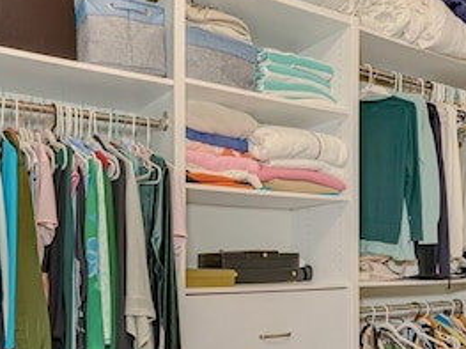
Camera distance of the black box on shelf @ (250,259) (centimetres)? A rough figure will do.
roughly 193 cm
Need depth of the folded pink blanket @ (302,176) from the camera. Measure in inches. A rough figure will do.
roughly 79 in
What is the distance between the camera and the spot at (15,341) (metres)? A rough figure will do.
roughly 1.40 m
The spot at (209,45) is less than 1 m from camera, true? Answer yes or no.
no
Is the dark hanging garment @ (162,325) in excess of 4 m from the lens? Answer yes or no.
no
